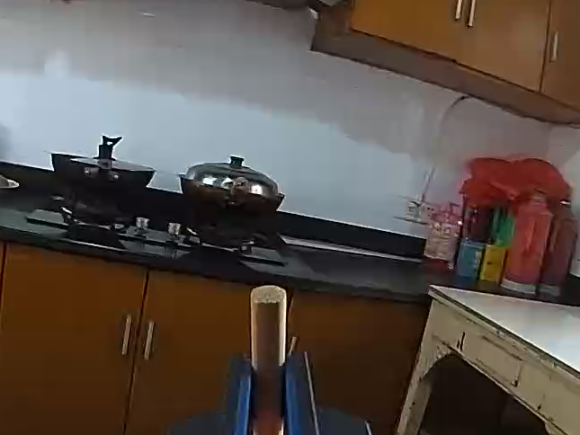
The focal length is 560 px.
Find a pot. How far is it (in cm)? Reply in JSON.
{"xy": [238, 188], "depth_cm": 152.2}
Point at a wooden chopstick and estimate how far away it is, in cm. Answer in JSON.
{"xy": [269, 301], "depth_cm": 10.8}
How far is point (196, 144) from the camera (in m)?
1.837
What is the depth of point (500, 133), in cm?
206.6
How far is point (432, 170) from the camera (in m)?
2.027
